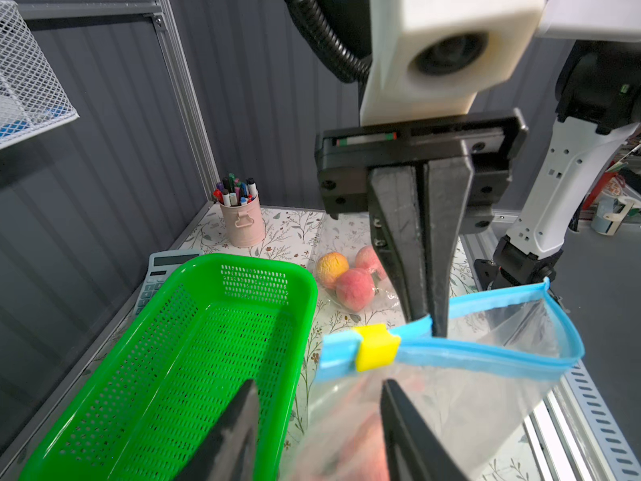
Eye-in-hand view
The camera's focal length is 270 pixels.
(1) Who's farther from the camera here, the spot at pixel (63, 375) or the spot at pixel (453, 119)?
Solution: the spot at pixel (63, 375)
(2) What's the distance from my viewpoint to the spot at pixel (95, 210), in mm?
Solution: around 496 mm
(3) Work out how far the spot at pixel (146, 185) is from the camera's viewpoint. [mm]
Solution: around 610 mm
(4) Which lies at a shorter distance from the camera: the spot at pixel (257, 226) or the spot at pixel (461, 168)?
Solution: the spot at pixel (461, 168)
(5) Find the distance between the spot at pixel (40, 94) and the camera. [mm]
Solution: around 302 mm
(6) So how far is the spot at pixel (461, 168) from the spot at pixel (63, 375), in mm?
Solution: around 655 mm
